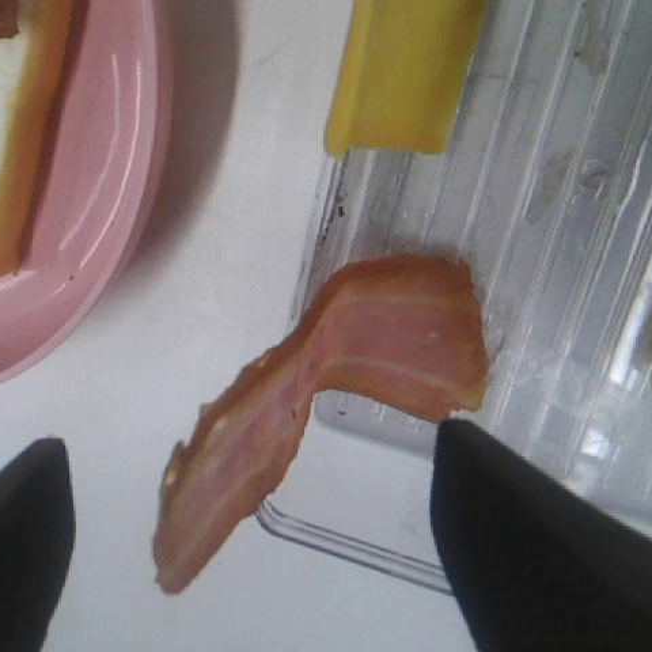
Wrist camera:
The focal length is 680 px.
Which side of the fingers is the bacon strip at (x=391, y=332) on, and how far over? 44 millimetres right
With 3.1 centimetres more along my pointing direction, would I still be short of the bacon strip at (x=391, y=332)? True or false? true
